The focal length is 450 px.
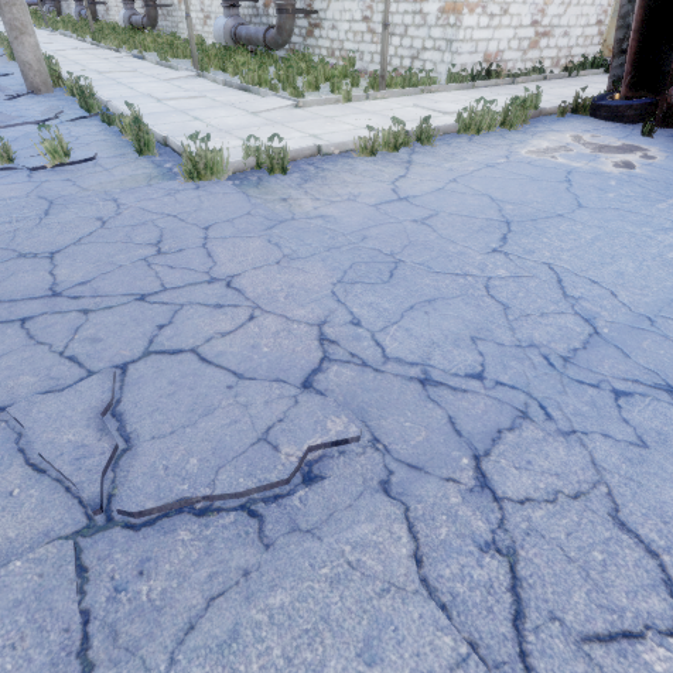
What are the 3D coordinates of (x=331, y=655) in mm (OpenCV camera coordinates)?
(-14, 976, 1382)

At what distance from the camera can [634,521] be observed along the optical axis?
1.78 metres

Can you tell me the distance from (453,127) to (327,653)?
7.41 metres

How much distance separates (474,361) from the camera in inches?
102

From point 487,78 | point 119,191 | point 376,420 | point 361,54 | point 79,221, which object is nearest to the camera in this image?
point 376,420

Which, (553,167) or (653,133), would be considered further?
(653,133)

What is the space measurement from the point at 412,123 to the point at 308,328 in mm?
6030

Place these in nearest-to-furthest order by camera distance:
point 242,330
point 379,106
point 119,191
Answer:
point 242,330 → point 119,191 → point 379,106

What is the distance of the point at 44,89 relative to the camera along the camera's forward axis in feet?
31.9

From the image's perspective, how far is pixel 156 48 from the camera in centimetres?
1744

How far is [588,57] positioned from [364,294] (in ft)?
51.0

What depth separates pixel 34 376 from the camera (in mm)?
2475

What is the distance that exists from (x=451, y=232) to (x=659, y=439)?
2452mm

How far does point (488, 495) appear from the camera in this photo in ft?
6.17

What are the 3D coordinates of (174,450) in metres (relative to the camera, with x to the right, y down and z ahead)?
(-0.72, 0.51, 2.03)

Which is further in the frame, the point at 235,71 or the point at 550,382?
the point at 235,71

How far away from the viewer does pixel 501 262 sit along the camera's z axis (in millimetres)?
3596

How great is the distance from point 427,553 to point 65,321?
8.38 feet

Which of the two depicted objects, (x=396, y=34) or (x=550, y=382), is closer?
(x=550, y=382)

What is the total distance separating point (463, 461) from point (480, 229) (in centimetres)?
270

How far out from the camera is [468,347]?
106 inches

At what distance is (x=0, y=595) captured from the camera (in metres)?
1.53

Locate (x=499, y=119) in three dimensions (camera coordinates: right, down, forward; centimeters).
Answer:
(264, -350, 727)
